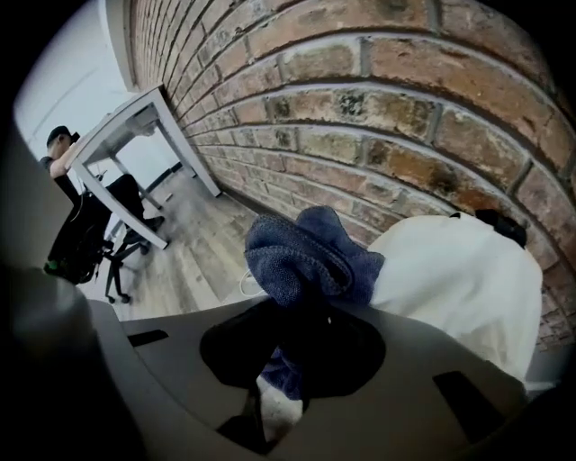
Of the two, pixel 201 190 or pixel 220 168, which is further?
pixel 201 190

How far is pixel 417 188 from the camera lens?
0.453 ft

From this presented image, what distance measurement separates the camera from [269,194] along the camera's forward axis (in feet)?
1.488

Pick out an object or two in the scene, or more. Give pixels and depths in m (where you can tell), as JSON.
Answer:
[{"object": "brick wall", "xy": [405, 100]}, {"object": "cloth", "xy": [301, 257], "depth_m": 0.099}, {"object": "white table", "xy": [127, 122]}, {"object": "seated person", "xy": [66, 158]}]

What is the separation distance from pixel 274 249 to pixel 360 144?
17.2 cm

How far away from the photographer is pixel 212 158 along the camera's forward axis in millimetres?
568

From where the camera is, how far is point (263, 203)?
56.1 cm

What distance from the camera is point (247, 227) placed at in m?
0.630

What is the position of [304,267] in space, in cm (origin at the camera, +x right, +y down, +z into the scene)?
(0.9, 2.8, 9.9)

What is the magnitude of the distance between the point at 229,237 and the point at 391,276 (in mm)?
652

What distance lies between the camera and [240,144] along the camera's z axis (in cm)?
33.5

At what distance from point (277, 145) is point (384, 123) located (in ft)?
0.665

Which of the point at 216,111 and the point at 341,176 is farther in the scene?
the point at 216,111

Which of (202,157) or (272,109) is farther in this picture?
(202,157)

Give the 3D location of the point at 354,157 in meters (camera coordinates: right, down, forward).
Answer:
(0.088, -0.105, 0.173)

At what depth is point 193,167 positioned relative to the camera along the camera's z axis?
666 millimetres

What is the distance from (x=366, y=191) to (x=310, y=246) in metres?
0.162

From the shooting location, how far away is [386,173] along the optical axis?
0.514ft
